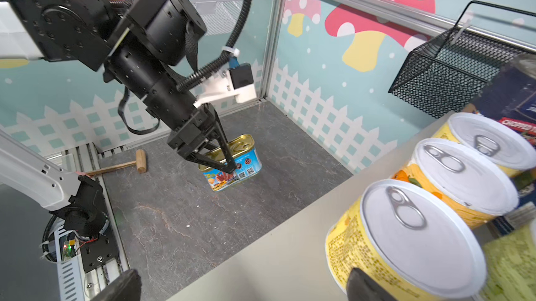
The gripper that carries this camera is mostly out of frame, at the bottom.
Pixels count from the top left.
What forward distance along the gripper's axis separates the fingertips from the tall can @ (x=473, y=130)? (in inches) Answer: around 5.7 in
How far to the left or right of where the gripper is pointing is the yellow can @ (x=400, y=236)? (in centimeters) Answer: right 10.3 cm
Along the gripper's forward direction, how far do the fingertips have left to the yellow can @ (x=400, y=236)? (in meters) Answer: around 0.039 m
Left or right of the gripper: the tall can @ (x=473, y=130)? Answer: right
